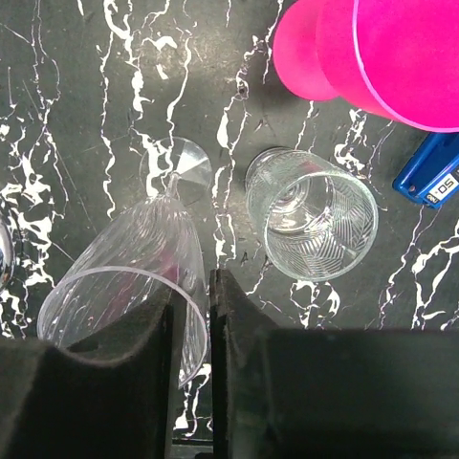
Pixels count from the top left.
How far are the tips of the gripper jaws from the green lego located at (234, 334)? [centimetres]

no green lego in view

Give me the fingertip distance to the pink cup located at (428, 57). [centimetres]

15.6

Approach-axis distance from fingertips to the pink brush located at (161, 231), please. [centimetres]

not in the image

